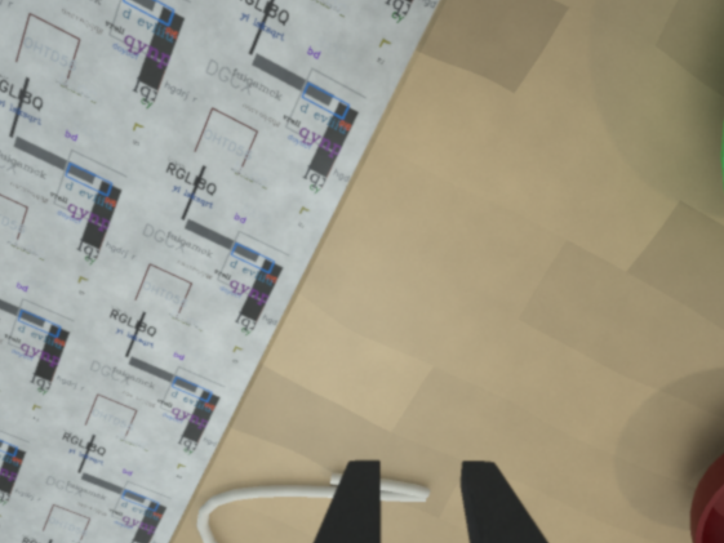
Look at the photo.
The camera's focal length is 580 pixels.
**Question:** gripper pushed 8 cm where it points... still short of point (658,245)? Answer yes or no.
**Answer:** yes

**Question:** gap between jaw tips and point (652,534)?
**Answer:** 27.3 cm

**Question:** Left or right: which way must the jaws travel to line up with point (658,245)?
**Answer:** right

